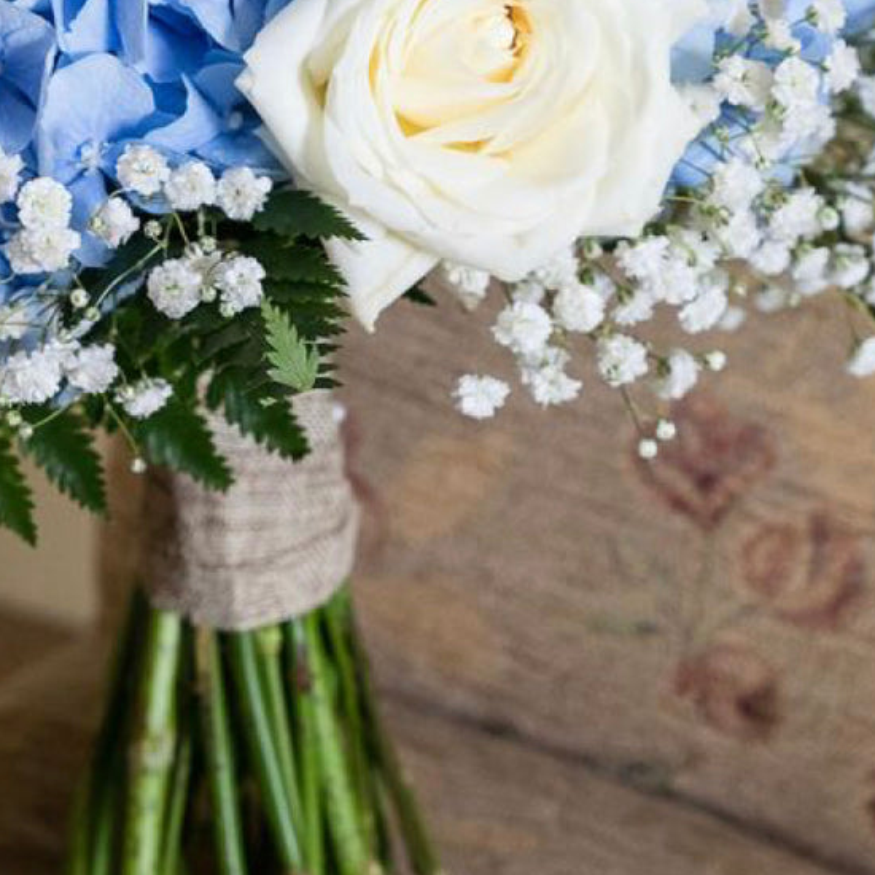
Depth-wise, of the burlap ribbon wrap @ 253,530 and the green foliage @ 43,439, the nearer is the green foliage.
The breadth of the burlap ribbon wrap @ 253,530 is about 0.040 metres.
Along the camera's viewing axis, the white rose @ 484,80 is 0.513 metres out.
